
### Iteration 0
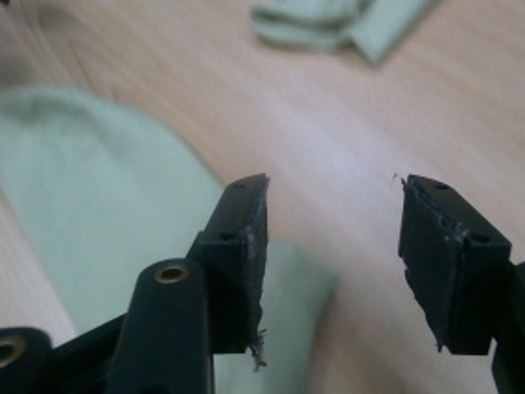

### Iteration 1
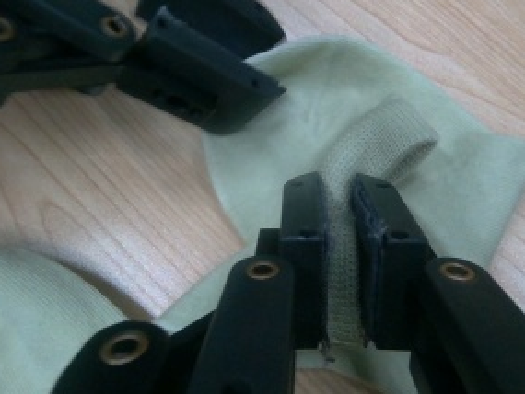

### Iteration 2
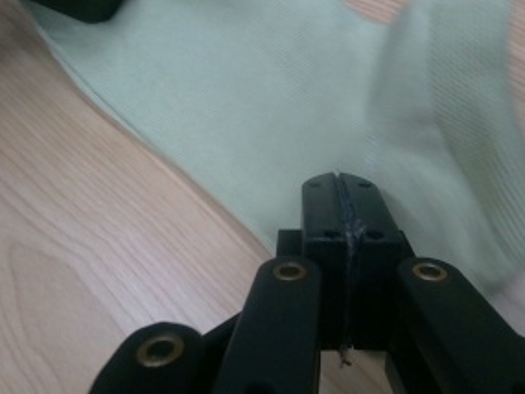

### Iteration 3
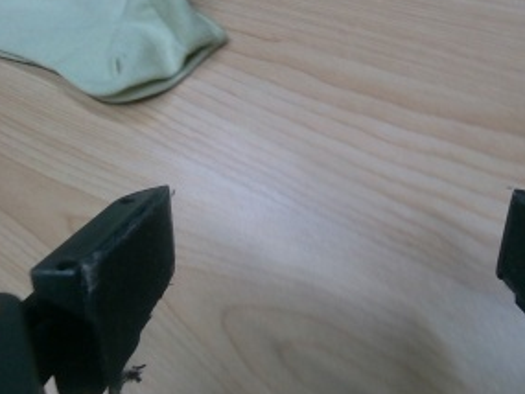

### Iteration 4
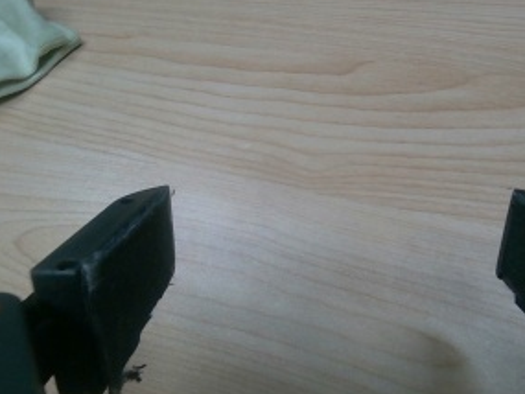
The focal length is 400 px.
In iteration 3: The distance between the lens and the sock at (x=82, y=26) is 9.2 inches.
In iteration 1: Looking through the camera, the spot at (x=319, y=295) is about 2.9 inches away.
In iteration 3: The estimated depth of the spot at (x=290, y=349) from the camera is 4.9 inches.
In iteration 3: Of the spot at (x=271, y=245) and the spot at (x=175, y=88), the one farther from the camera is the spot at (x=175, y=88).
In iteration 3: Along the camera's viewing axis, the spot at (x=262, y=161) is 6.5 inches out.
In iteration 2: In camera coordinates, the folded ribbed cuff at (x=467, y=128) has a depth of 3.8 inches.
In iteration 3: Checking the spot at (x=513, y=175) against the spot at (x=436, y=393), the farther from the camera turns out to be the spot at (x=513, y=175).
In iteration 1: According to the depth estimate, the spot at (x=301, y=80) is 4.9 inches from the camera.
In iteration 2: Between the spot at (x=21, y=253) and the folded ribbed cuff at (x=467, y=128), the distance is 5.5 inches.
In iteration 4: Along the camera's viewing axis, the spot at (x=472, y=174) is 5.8 inches out.
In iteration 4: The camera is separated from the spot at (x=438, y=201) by 5.6 inches.
